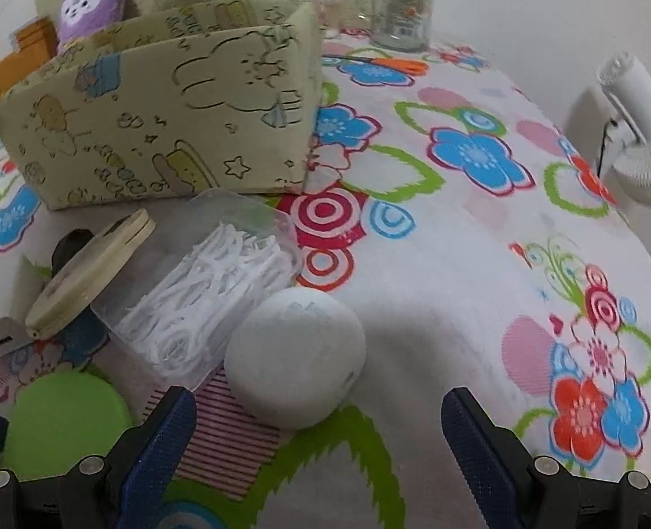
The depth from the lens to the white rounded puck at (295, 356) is 0.119m.
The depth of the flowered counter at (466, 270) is 0.167m.
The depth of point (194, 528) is 0.094m.
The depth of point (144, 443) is 0.075m.
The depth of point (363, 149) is 0.234m.
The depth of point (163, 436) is 0.082m.
